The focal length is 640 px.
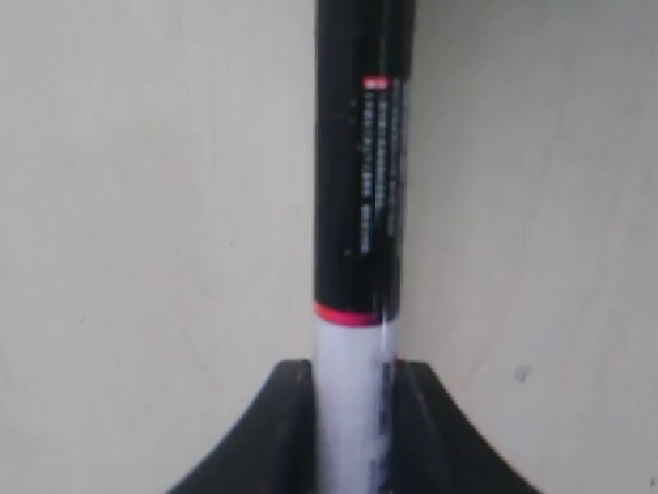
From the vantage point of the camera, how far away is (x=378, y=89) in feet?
0.272

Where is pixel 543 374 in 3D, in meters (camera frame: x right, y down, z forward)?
(0.048, 0.028, 0.144)

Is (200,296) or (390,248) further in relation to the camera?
(200,296)

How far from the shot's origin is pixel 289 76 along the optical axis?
12.4cm

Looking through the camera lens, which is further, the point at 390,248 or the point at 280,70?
the point at 280,70

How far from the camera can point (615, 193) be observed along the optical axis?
124 millimetres

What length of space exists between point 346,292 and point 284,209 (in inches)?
1.95

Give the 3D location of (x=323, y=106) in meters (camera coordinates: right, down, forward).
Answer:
(-0.001, -0.019, 0.087)

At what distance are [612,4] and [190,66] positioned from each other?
78mm

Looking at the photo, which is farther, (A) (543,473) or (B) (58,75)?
(A) (543,473)

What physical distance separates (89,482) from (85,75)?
0.113m

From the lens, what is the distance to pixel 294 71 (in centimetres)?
12.4

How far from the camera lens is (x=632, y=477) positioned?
15.2 centimetres

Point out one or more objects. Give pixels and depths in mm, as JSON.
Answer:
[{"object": "marker", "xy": [361, 189], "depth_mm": 86}]

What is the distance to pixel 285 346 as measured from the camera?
0.152 m

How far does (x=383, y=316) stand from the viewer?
0.307 feet

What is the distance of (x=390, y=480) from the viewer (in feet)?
0.346
